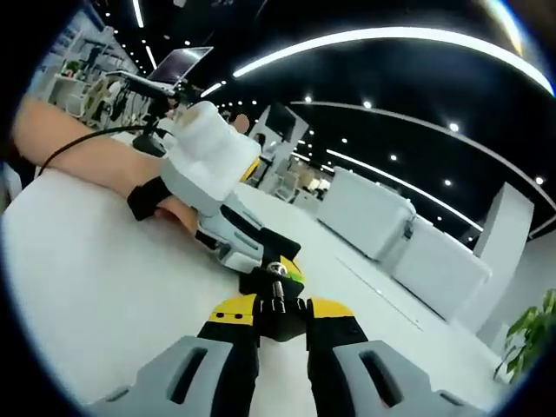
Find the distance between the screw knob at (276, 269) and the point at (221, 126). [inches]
Roughly 5.1 in in a straight line.
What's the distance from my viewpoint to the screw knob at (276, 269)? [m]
Around 0.163 m.
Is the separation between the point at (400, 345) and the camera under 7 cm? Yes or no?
no
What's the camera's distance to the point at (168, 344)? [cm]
It's about 6.6 cm away.
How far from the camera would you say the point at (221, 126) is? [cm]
Depth: 11.3 cm.
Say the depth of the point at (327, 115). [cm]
Roughly 426.5 cm.
